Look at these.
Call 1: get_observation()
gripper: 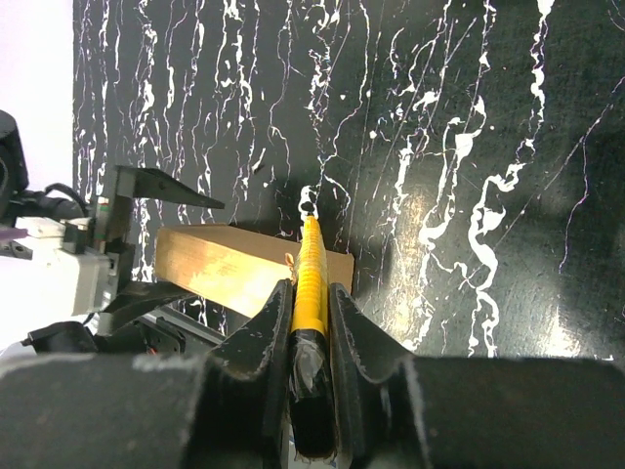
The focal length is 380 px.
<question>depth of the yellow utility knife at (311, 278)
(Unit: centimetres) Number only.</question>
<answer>13.3</answer>
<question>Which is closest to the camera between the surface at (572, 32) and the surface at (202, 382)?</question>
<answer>surface at (202, 382)</answer>
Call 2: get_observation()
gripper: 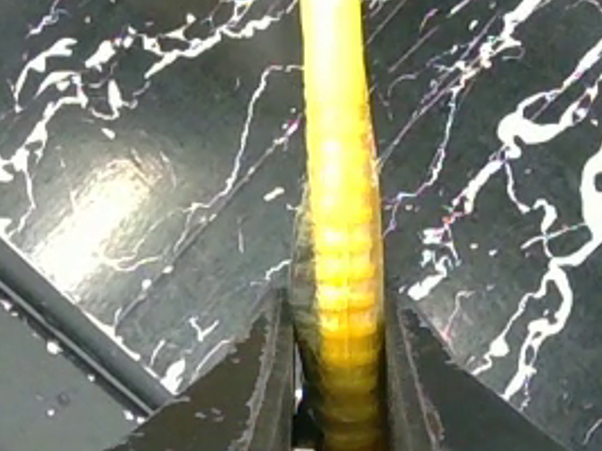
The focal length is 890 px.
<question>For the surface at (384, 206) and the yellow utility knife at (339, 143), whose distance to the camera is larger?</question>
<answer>surface at (384, 206)</answer>
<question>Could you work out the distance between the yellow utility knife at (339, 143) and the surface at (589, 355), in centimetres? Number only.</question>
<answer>27.5</answer>
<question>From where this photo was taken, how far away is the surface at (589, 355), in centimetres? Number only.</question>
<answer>36.0</answer>
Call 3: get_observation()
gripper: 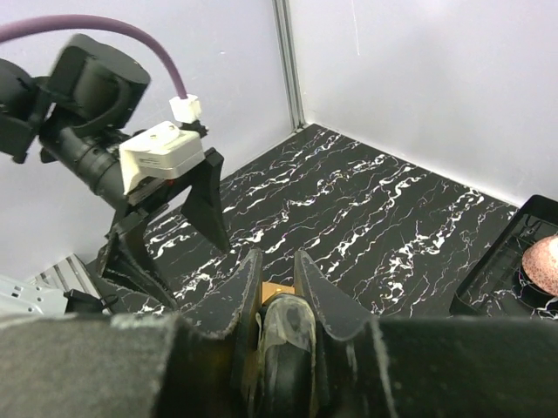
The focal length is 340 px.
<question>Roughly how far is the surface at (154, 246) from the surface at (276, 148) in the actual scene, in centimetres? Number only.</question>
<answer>43.1</answer>
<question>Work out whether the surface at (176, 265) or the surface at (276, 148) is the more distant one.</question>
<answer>surface at (276, 148)</answer>
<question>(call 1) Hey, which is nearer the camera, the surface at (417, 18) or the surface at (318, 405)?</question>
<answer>surface at (318, 405)</answer>
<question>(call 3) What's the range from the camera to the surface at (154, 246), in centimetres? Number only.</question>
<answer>77.6</answer>
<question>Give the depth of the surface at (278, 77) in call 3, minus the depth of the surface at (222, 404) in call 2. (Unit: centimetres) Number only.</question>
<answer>87.9</answer>
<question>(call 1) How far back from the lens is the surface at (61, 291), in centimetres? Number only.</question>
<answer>24.6</answer>
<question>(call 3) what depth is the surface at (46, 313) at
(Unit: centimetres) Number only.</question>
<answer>45.7</answer>
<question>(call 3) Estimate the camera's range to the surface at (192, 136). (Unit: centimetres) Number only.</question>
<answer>26.5</answer>
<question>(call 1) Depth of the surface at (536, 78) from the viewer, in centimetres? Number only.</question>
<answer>26.4</answer>
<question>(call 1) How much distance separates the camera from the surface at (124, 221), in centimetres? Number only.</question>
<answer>32.1</answer>
